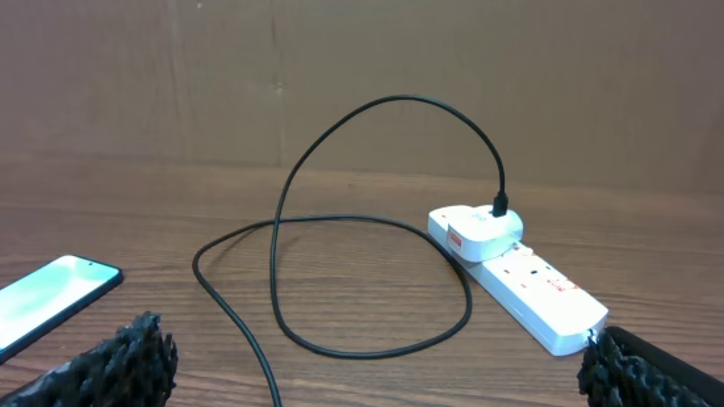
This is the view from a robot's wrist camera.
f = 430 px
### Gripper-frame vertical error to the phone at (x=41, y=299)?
Down: 16cm.

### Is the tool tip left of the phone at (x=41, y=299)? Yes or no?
No.

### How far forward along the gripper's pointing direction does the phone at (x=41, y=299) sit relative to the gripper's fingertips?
21cm.

